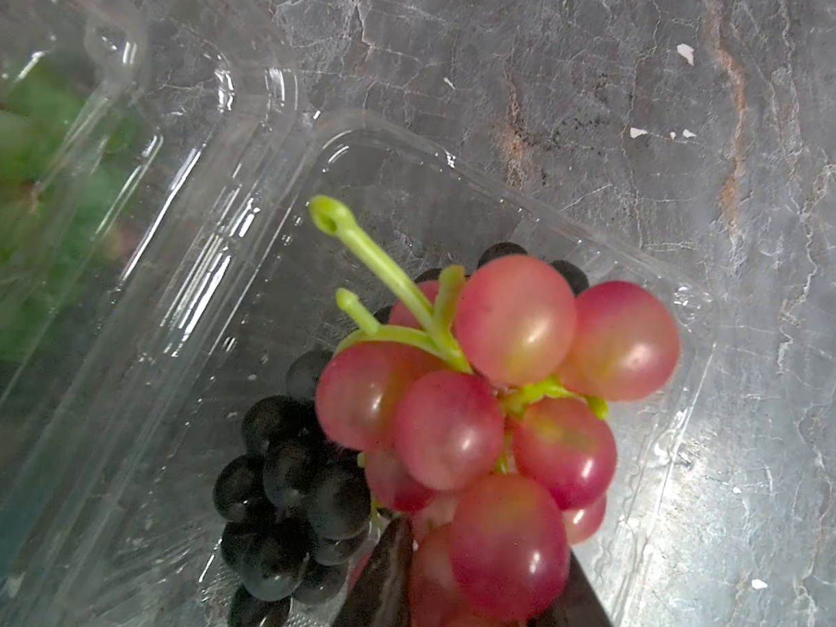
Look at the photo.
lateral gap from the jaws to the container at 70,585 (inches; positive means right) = -5.1
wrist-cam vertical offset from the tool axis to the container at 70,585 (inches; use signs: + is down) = 2.3
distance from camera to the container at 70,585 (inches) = 5.9
